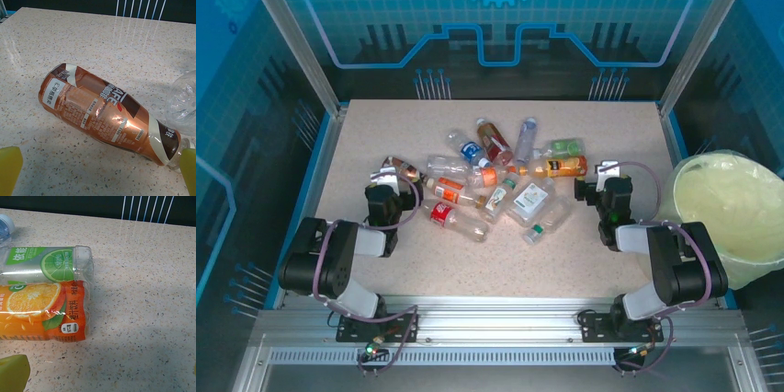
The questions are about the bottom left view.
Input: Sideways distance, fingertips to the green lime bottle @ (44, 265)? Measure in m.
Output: Left: 0.073 metres
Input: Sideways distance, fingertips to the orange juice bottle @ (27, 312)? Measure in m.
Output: Left: 0.071 metres
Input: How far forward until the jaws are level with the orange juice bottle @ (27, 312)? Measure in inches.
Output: 2.1 inches
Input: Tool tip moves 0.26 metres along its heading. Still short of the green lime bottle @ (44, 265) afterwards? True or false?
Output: False
